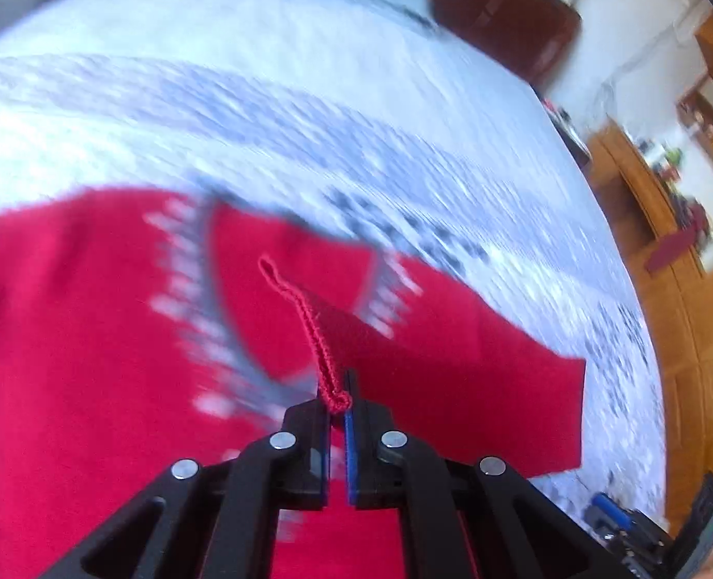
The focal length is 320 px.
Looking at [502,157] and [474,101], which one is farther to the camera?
[474,101]

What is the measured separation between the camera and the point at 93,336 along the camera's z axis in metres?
0.136

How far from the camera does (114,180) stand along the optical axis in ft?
0.609

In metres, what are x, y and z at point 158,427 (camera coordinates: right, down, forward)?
(-0.106, 0.075, 0.136)

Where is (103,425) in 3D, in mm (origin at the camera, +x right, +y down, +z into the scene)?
(-135, 73, 119)

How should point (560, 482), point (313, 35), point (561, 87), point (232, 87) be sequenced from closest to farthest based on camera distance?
point (560, 482) → point (232, 87) → point (313, 35) → point (561, 87)

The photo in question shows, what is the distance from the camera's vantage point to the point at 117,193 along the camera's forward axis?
0.181 meters

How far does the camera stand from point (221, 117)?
0.868 feet

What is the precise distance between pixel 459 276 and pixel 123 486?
1.065ft

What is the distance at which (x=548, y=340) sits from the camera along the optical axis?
32.1cm

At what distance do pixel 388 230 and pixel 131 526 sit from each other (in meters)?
0.287

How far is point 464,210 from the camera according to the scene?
1.191 ft

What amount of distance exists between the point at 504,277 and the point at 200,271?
0.311 m

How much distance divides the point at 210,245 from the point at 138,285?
5.9 centimetres

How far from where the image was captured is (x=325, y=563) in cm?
13.7

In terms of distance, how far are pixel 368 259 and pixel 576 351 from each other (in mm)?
303

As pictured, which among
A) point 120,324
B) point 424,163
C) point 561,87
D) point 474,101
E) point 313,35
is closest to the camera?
point 120,324

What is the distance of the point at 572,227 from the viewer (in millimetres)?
498

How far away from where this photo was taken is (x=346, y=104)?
36.5 centimetres

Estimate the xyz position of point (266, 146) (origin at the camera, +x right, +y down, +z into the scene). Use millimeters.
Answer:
(-84, -138, 274)

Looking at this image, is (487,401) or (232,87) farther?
(232,87)

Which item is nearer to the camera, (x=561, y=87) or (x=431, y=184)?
(x=431, y=184)

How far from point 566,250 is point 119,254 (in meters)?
0.576
